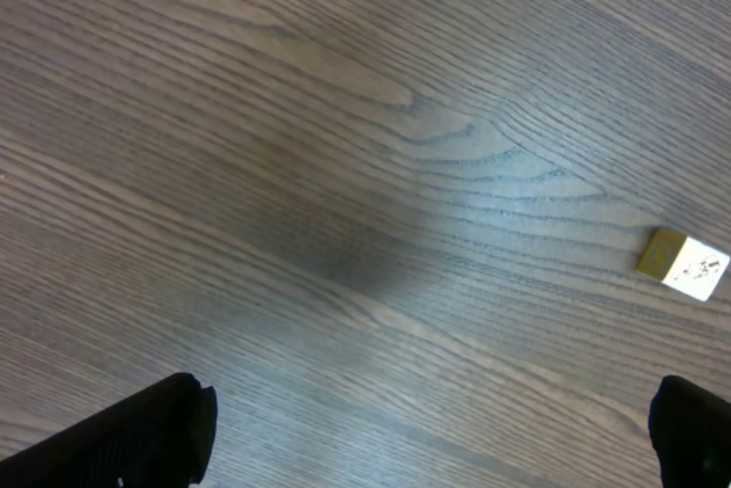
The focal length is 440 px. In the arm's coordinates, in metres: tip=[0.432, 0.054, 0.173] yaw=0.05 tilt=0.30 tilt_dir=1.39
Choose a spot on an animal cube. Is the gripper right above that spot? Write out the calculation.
Animal cube: pixel (681, 262)
Where the gripper would land: (396, 252)
Offset right in the picture ≈ 0.162 m
Offset up in the picture ≈ -0.001 m
Picture right, in the arm's axes = (cos(yaw), sin(yaw)) = (cos(0.05), sin(0.05)) = (0.999, 0.050)
Picture up, in the arm's axes = (-sin(yaw), cos(yaw)) = (-0.050, 0.999)
Move = offset right × picture right + offset up × picture up = 0.162 × (0.999, 0.050) + (-0.001) × (-0.050, 0.999) = (0.162, 0.007) m
Target = tip + move = (0.432, 0.054) + (0.162, 0.007) = (0.594, 0.061) m
Distance to move = √(0.162² + 0.007²) = 0.162 m
Lined up (within 0.02 m)? 0.162 ≥ 0.02, so no
